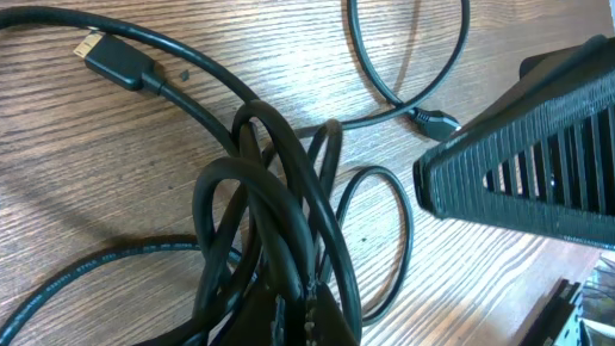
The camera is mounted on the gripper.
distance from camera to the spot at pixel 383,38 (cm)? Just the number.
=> 26
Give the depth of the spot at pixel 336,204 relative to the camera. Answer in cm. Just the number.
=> 24
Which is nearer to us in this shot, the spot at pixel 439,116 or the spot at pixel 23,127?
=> spot at pixel 23,127
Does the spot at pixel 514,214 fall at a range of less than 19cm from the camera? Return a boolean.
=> true
